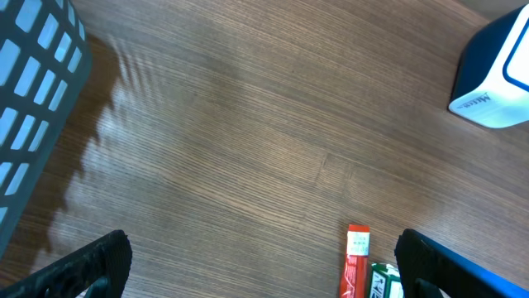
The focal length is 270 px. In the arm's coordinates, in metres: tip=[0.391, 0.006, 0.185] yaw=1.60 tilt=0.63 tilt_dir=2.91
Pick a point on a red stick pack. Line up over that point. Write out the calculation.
Red stick pack: pixel (355, 267)
Where the gripper would land: (230, 208)
Gap right in the picture ≈ 0.140 m
Gap up in the picture ≈ -0.066 m
Picture right, in the arm's axes = (cos(yaw), sin(yaw)) = (cos(1.60), sin(1.60)) = (-0.029, 1.000)
Picture up, in the arm's axes = (-sin(yaw), cos(yaw)) = (-1.000, -0.029)
Move = gap right × picture right + gap up × picture up = 0.140 × (-0.029, 1.000) + (-0.066) × (-1.000, -0.029) = (0.062, 0.142) m
Goal = tip + move = (0.391, 0.006) + (0.062, 0.142) = (0.453, 0.148) m
Length of the move = √(0.062² + 0.142²) = 0.155 m
Lined up before the move (within 0.02 m)? 0.155 ≥ 0.02, so no
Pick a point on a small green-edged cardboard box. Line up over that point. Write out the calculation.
Small green-edged cardboard box: pixel (386, 286)
Where the gripper would land: (230, 208)
Gap right in the picture ≈ 0.159 m
Gap up in the picture ≈ -0.079 m
Picture right, in the arm's axes = (cos(yaw), sin(yaw)) = (cos(1.60), sin(1.60)) = (-0.029, 1.000)
Picture up, in the arm's axes = (-sin(yaw), cos(yaw)) = (-1.000, -0.029)
Move = gap right × picture right + gap up × picture up = 0.159 × (-0.029, 1.000) + (-0.079) × (-1.000, -0.029) = (0.074, 0.161) m
Goal = tip + move = (0.391, 0.006) + (0.074, 0.161) = (0.465, 0.167) m
Length of the move = √(0.074² + 0.161²) = 0.177 m
Lined up before the move (within 0.02 m)? 0.177 ≥ 0.02, so no
